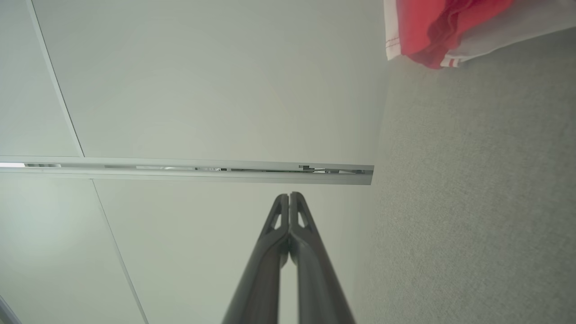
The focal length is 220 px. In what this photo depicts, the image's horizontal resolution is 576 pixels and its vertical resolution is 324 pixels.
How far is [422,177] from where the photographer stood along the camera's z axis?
0.253 metres

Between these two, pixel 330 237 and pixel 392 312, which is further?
pixel 330 237

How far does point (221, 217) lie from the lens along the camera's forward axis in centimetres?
74.0

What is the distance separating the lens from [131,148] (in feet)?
2.108

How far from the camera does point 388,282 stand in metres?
0.335

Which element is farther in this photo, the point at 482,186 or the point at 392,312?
the point at 392,312

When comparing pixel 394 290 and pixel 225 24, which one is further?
pixel 225 24

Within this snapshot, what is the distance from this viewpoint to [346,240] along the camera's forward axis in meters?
0.791

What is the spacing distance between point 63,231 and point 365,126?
1079 mm

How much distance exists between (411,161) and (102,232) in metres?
0.965

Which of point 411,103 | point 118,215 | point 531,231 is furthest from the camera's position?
point 118,215

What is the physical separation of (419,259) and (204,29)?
619 millimetres

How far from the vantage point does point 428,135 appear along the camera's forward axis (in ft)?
0.801

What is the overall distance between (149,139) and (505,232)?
0.740 metres

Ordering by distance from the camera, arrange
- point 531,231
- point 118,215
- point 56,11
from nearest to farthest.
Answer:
point 531,231
point 56,11
point 118,215

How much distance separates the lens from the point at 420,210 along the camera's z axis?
0.254m

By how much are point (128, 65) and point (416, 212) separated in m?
0.698

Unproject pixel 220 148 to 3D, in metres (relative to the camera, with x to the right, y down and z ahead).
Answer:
(-0.192, -0.036, 0.648)

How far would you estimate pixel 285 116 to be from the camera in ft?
2.043

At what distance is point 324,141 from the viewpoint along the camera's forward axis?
0.651 m

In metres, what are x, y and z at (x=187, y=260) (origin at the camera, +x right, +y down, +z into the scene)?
(-0.366, 0.369, 0.815)

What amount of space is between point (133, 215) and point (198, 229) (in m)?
0.216

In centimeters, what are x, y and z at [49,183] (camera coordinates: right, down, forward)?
(-75.4, 7.1, 67.5)
